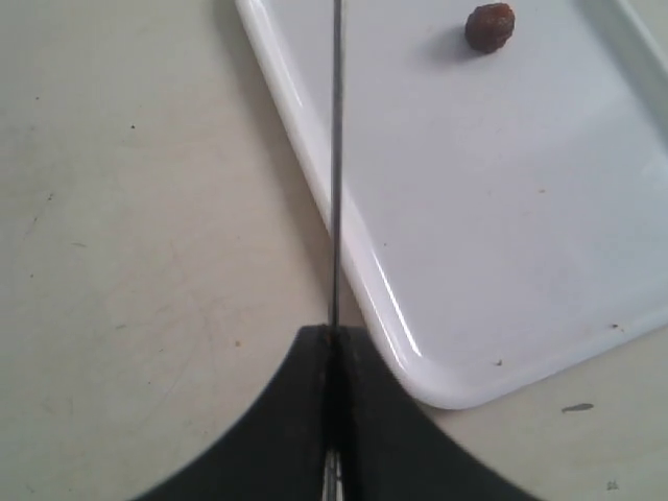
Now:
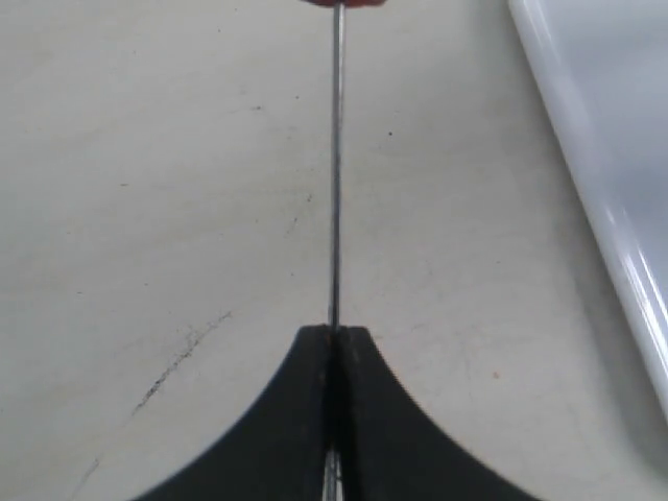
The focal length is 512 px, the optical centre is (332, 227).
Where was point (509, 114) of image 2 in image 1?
[244, 102]
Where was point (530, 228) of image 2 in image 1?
[266, 203]
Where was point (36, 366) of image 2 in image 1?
out of view
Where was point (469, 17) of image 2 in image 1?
[205, 17]
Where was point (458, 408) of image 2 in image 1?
[202, 381]
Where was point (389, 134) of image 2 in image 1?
[132, 127]
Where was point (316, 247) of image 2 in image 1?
[57, 244]
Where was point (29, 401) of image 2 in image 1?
out of view
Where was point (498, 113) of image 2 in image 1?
[234, 102]
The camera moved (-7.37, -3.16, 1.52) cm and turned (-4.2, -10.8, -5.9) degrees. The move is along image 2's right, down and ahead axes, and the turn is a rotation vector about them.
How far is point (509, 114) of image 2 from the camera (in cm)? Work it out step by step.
In image 1: (244, 102)
Lens distortion: small
Without the rotation = (244, 102) rotated by (4.2, 10.8, 5.9) degrees = (356, 60)
Shift in x = 356 - 509 = -153 px
Pixels from centre = 356 - 332 = 24 px
Depth = (focal length * move right - pixels from centre * move ahead) / shift = (512 * (-7.37) - 24 * 1.52) / (-153) = (-3773.44 - 36.48) / (-153) = -3809.92 / (-153) = 24.9 cm
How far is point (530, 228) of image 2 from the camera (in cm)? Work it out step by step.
In image 1: (266, 203)
Lens distortion: small
Without the rotation = (266, 203) rotated by (4.2, 10.8, 5.9) degrees = (367, 164)
Shift in x = 367 - 530 = -163 px
Pixels from centre = 367 - 332 = 35 px
Depth = (focal length * move right - pixels from centre * move ahead) / shift = (512 * (-7.37) - 35 * 1.52) / (-163) = (-3773.44 - 53.2) / (-163) = -3826.64 / (-163) = 23.5 cm
